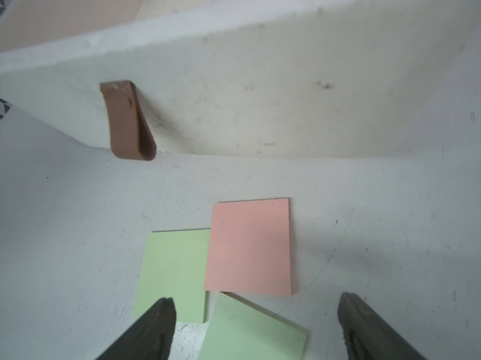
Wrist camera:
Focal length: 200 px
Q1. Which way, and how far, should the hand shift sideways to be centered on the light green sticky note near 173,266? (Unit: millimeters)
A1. Left 69 millimeters.

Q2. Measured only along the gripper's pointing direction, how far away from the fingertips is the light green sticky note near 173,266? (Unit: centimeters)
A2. About 8.0 centimeters.

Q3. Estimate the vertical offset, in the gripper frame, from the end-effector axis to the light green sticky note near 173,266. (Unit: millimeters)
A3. Down 64 millimeters.

